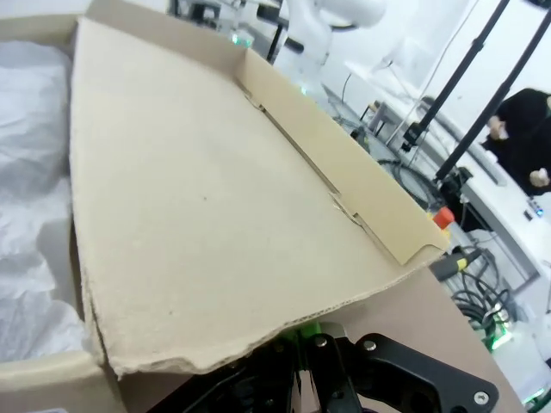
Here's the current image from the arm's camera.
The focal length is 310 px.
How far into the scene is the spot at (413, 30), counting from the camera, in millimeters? Roughly 1079 mm
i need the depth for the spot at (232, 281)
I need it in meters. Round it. Roughly 0.13 m
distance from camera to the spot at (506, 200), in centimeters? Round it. Roughly 88 cm
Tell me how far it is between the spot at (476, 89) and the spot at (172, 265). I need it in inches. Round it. Roughly 94 in
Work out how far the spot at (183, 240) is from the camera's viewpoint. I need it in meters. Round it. Roughly 0.13 m
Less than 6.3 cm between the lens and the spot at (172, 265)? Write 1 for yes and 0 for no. 0
